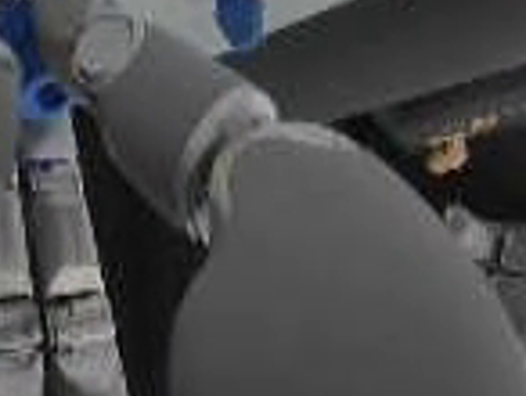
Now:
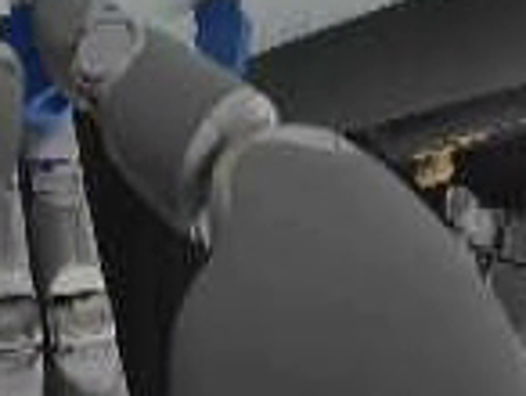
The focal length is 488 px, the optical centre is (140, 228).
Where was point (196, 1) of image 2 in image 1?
out of view
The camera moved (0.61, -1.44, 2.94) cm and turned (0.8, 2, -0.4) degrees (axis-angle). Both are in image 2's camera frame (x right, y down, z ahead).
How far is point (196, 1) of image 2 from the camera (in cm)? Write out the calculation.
Match in image 1: out of view, so can't triangulate
Depth ≈ 17.7 cm
